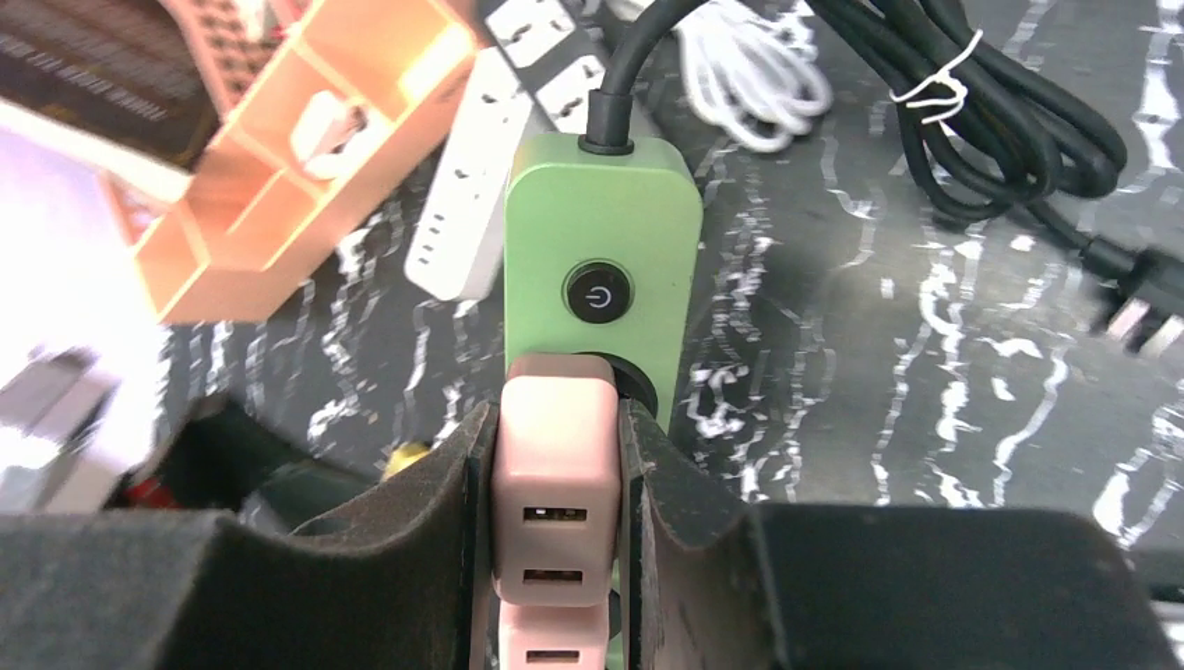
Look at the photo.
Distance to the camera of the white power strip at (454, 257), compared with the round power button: farther.
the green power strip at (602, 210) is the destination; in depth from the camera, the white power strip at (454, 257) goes closer
